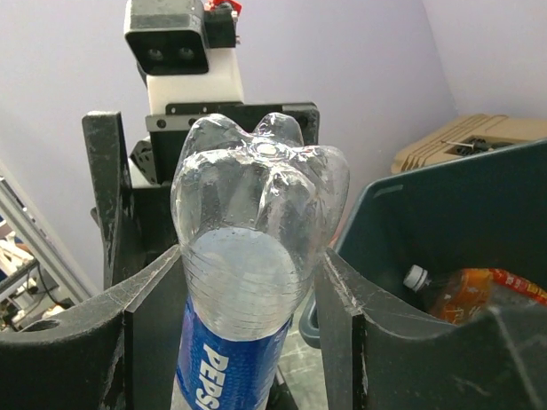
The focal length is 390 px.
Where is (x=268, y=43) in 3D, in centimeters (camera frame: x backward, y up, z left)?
(-84.5, 35.4, 1.1)

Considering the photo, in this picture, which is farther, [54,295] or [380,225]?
[54,295]

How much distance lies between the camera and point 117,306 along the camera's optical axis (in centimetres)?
8.4

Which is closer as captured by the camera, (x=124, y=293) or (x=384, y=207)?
(x=124, y=293)

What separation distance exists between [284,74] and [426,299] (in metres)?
0.584

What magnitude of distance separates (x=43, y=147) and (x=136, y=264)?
70.9 cm

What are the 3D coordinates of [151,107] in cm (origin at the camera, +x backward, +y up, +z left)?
(-24.4, 6.2, 7.8)

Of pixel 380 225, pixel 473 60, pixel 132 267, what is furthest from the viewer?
pixel 473 60

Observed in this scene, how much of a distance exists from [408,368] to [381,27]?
0.990 metres

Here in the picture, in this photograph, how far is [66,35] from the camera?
2.510 ft

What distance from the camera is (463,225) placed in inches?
18.81

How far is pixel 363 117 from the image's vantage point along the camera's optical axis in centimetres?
94.7

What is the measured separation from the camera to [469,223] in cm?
47.3

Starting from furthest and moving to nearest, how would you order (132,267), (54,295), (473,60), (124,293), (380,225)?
(54,295)
(473,60)
(380,225)
(132,267)
(124,293)

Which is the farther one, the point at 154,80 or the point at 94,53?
the point at 94,53

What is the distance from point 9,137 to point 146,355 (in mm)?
885

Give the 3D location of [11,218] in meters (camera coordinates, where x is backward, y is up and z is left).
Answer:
(-0.764, -0.028, 0.526)

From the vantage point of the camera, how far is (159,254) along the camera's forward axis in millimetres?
263

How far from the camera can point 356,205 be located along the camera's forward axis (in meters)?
0.469

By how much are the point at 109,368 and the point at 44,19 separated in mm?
895

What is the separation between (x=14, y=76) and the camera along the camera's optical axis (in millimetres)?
760

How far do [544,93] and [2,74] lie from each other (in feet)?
3.530

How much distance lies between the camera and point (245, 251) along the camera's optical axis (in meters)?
0.113
